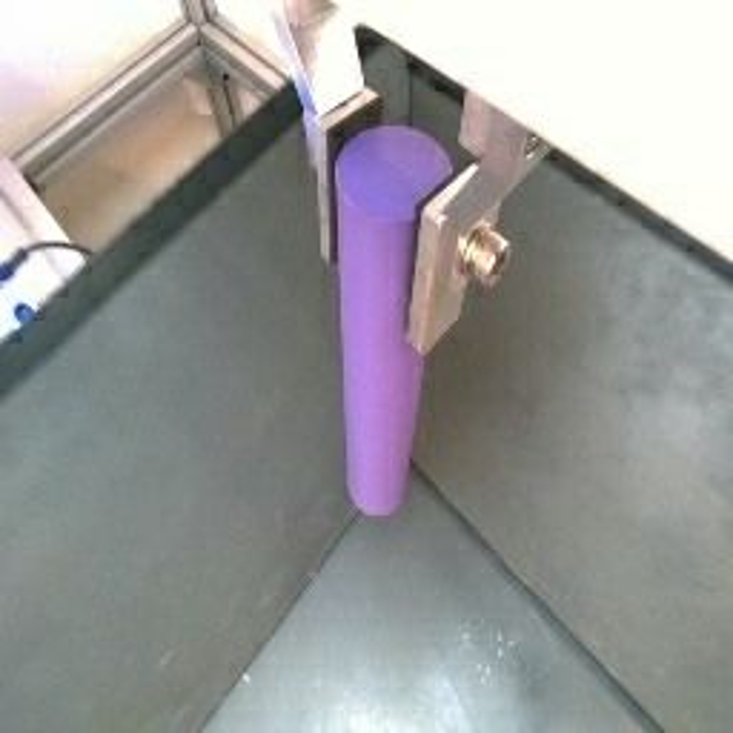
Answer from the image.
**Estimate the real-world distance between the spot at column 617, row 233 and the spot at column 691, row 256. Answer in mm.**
I'd say 42 mm.

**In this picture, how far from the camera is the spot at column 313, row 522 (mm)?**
Somewhere near 344 mm.

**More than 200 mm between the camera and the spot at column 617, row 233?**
Yes.

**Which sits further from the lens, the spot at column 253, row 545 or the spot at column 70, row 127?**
The spot at column 70, row 127 is farther.

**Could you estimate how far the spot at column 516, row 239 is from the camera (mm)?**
317 mm, roughly.

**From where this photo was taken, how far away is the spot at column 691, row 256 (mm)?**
I'd estimate 268 mm.

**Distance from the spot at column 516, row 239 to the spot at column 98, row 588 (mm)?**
Best guess: 324 mm.

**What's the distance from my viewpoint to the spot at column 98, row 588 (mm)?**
I'd say 272 mm.

